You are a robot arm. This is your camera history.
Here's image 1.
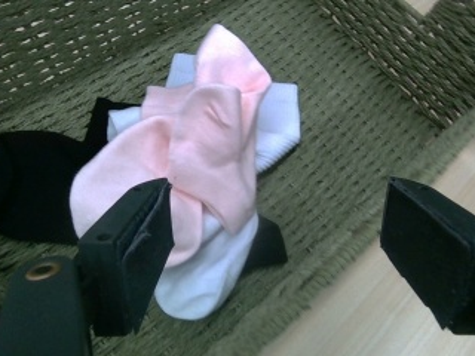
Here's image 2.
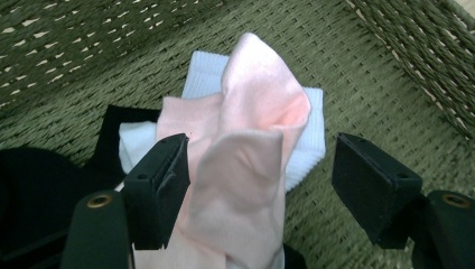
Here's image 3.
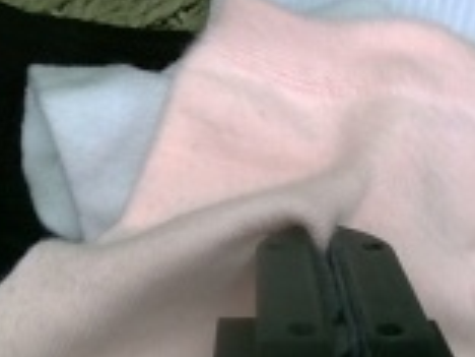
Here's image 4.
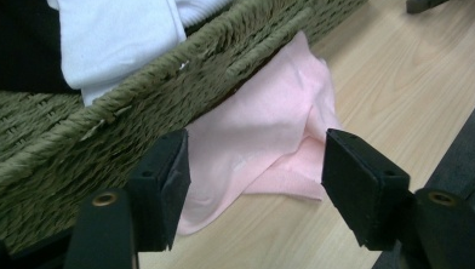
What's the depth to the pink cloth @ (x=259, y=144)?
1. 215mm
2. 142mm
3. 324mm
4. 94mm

1.

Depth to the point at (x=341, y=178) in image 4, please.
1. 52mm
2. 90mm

2.

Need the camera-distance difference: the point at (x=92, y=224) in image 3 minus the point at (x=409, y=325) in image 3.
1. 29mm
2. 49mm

2.

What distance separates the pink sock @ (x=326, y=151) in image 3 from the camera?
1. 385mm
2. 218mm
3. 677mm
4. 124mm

4.

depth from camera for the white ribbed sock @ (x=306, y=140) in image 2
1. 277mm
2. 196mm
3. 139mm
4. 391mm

2.

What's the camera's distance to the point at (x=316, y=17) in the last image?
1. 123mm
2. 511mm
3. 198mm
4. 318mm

3.

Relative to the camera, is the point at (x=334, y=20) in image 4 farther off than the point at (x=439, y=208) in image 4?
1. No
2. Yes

2.

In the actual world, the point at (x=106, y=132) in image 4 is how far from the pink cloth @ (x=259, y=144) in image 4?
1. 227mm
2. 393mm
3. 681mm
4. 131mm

4.

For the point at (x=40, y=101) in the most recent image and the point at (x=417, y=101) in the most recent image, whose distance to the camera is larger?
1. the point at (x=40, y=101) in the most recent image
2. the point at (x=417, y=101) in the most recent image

2.

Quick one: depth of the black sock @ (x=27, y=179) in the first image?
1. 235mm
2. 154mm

1.

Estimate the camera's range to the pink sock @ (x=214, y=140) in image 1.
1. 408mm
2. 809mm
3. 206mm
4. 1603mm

3.

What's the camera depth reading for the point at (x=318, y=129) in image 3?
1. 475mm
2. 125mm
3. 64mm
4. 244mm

2.

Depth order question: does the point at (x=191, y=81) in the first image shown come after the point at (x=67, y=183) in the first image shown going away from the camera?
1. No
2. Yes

2.

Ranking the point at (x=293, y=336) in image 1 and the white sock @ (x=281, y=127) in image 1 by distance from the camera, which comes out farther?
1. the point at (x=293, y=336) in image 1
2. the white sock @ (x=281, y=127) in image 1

2.

